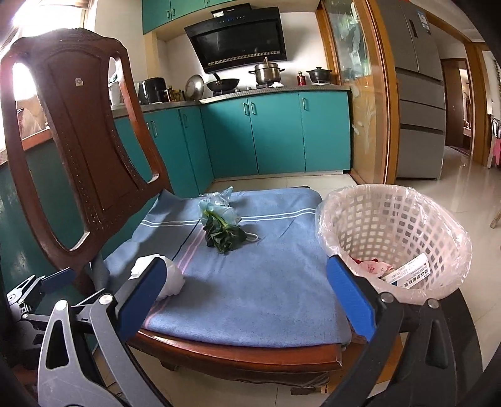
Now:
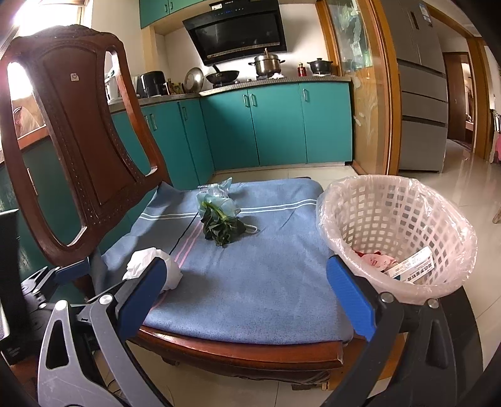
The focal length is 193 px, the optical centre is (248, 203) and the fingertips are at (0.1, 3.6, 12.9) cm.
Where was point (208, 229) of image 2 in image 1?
[209, 237]
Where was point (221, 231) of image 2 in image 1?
[223, 239]
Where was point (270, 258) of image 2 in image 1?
[270, 265]
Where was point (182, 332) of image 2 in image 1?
[185, 336]
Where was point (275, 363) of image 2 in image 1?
[277, 365]
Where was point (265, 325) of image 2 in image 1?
[267, 329]
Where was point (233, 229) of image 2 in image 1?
[234, 236]
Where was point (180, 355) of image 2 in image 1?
[182, 359]
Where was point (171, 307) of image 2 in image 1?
[174, 311]
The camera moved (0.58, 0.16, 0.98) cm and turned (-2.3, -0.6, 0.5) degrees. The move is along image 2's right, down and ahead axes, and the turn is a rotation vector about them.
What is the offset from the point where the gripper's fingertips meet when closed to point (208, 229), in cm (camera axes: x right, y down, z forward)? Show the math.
Same point in image 1: (209, 237)
Lens distortion: small
Without the rotation = (209, 237) rotated by (2.3, 0.6, -0.5) degrees = (212, 229)
Parallax in x = 212 - 208 = 4 px, too small to triangulate
Depth by eye: about 32.3 cm
Right of the camera: about -6.9 cm
Down from the camera: about 4.5 cm
Offset = (right, down, depth) - fingertips = (-6.9, 4.5, 32.3) - (0.1, 3.6, 12.9) = (-7.0, 0.9, 19.4) cm
Between the fingers? no
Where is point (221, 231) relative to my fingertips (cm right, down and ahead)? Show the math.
Same point in image 1: (223, 239)
Lens distortion: small
Without the rotation = (223, 239) rotated by (2.3, 0.6, -0.5) degrees = (225, 231)
Parallax in x = 225 - 221 = 4 px, too small to triangulate
Depth by eye: about 31.0 cm
Right of the camera = (x - centre x) * depth / focal length = (221 - 248) * 31.0 / 193 = -4.3 cm
Down from the camera = (y - centre y) * depth / focal length = (231 - 203) * 31.0 / 193 = 4.5 cm
Offset = (right, down, depth) - fingertips = (-4.3, 4.5, 31.0) - (0.1, 3.6, 12.9) = (-4.4, 0.9, 18.1) cm
Between the fingers? no
